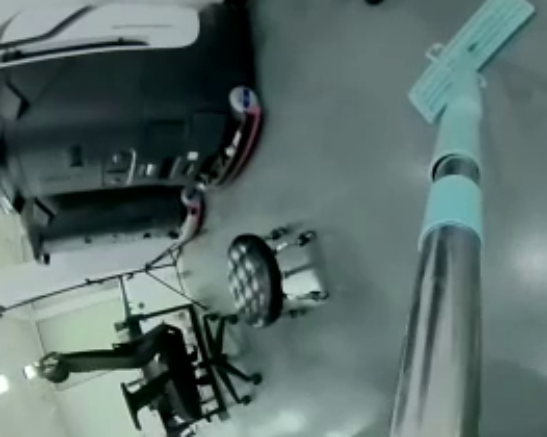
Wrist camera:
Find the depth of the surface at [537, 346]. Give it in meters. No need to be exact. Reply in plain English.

The surface at [537, 346] is at a depth of 0.46 m.

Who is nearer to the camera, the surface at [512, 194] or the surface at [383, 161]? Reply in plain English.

In the comparison between the surface at [512, 194] and the surface at [383, 161], the closer to the camera is the surface at [512, 194].

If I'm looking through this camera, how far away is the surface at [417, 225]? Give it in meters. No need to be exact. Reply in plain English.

The camera depth at the surface at [417, 225] is 0.76 m.

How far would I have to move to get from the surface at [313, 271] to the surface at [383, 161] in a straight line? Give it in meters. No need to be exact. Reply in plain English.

The 3D distance between the surface at [313, 271] and the surface at [383, 161] comes to 0.50 m.

